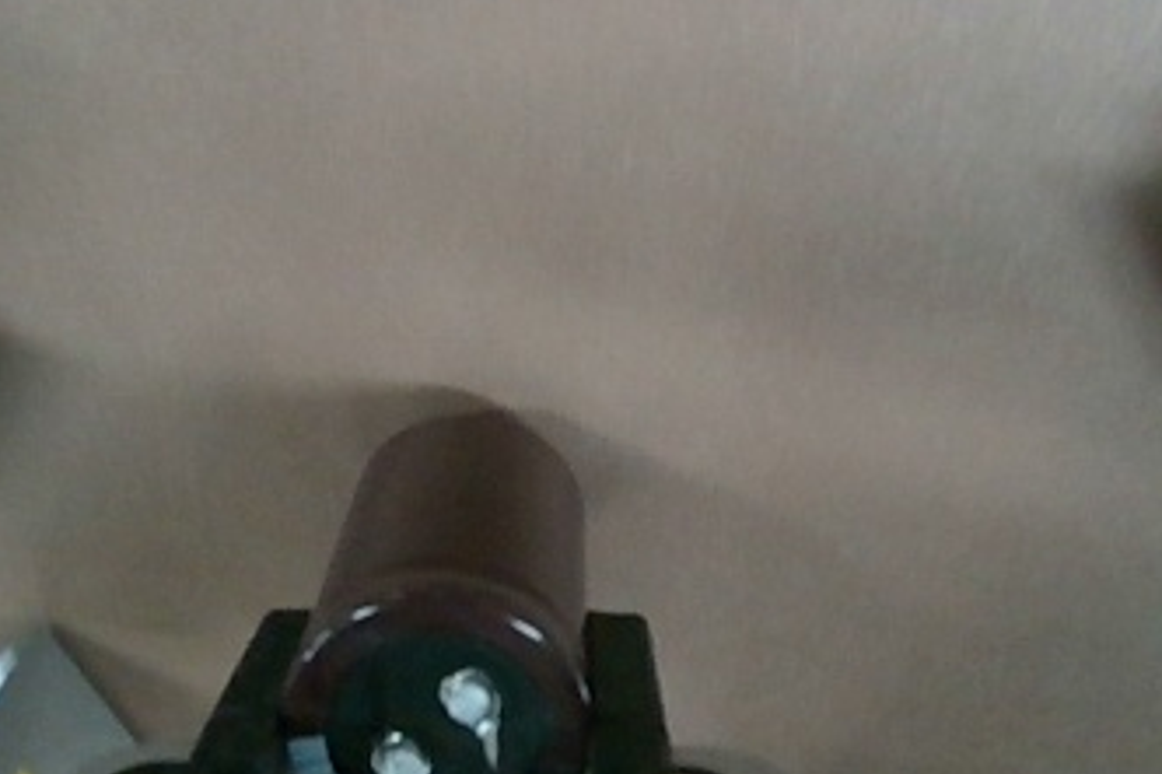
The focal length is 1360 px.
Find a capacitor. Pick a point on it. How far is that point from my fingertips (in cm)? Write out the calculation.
Where the fingertips would meet: at (450, 742), depth ≈ 16.4 cm
Capacitor: at (446, 646), depth ≈ 12.6 cm
Ahead = object depth - fingertip depth = 12.6 - 16.4 = -3.8 cm
Right of the fingertips ≈ 0.2 cm
Down from the fingertips ≈ -2.3 cm
Distance = sqrt(ahead^2 + right^2 + down^2) = sqrt((-3.8)^2 + 0.2^2 + (-2.3)^2) = 4.4 cm
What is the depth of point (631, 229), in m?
0.168
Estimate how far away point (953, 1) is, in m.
0.161
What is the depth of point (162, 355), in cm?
17.2
